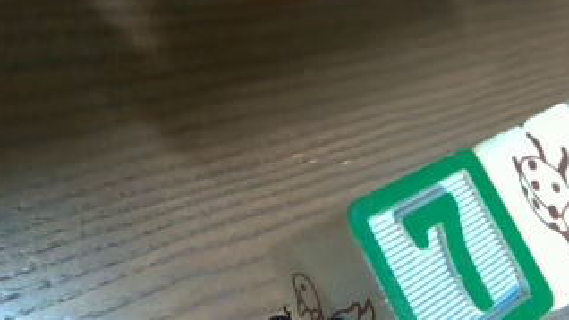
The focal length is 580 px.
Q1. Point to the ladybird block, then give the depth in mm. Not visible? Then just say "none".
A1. x=555, y=193, 107 millimeters

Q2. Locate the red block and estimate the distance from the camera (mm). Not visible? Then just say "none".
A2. none

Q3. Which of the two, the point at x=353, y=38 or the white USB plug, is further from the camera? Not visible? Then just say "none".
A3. none

